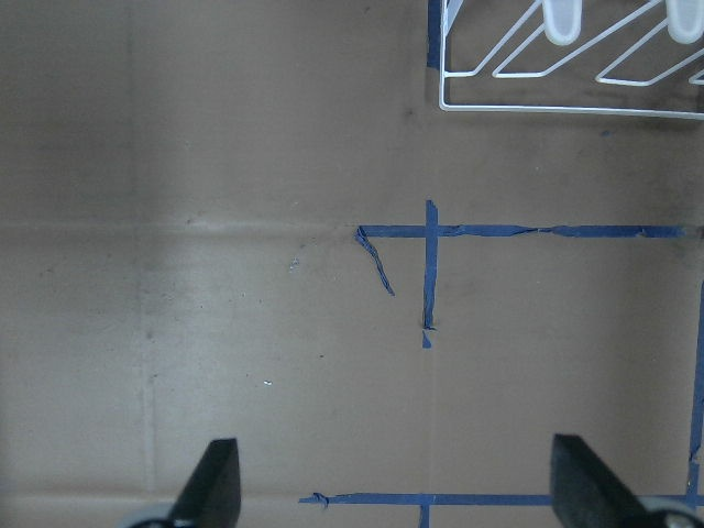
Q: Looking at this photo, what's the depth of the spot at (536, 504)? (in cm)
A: 45.9 cm
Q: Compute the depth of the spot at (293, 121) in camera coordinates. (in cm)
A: 43.1 cm
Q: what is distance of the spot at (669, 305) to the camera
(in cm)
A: 44.2 cm
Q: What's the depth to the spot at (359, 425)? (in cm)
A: 45.4 cm
